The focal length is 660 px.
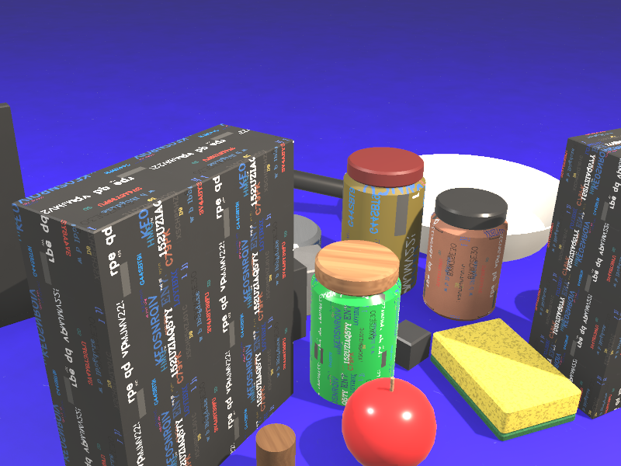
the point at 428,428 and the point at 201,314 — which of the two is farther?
the point at 428,428

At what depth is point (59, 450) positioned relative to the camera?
45.8 centimetres

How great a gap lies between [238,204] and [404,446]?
18.2cm

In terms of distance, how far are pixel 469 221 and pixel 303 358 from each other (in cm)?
18.0

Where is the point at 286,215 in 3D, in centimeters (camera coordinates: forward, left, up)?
(43.8, 1.6, 1.2)

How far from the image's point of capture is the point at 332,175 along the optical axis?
92.8 centimetres

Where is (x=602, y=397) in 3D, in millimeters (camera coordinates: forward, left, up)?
(485, -213, -120)

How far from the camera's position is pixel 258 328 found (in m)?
0.45

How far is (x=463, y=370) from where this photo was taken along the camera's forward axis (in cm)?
50.3

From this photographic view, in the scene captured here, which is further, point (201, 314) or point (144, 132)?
point (144, 132)

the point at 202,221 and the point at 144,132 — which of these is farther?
the point at 144,132

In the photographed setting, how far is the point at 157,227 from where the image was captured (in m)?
0.34

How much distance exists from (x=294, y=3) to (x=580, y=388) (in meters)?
2.25

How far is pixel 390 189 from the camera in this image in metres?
0.59

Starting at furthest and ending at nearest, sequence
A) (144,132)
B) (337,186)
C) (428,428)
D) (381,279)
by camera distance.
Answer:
(144,132)
(337,186)
(381,279)
(428,428)

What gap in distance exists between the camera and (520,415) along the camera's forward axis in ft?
1.52

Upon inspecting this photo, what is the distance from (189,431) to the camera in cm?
40.7

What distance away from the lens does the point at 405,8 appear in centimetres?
242.6

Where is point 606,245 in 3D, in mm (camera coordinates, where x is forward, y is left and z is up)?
(449, -200, -9)

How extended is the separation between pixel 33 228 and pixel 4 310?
0.964ft

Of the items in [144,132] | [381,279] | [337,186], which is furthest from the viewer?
[144,132]

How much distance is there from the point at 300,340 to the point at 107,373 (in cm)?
25.6

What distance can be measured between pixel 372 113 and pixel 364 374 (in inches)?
31.34
